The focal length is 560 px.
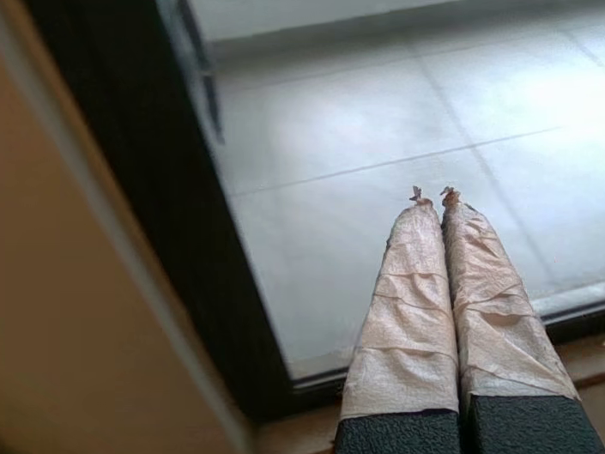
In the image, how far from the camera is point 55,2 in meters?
0.49

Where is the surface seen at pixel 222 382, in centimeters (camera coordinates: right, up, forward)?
(-12.1, -24.6, 89.4)

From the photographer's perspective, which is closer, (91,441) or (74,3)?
(74,3)

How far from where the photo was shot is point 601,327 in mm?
1065

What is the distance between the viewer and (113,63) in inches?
21.37

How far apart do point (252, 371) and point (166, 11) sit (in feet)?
1.92

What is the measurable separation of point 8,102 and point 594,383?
1053 millimetres

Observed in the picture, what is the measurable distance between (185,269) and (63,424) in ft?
0.74

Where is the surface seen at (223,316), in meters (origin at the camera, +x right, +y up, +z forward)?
(-0.108, -0.128, 0.813)

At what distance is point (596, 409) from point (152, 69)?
0.95 meters

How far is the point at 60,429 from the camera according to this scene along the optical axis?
27.35 inches

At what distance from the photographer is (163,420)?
29.98 inches

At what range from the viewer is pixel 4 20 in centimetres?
45.8

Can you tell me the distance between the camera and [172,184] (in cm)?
64.7

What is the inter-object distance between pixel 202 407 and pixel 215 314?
0.13 m

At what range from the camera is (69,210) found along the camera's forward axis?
520 mm

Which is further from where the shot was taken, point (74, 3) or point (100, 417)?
point (100, 417)

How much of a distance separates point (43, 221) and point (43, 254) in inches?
1.46

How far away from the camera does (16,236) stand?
0.52 meters

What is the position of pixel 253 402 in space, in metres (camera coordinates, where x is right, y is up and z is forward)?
(-0.082, -0.308, 0.985)
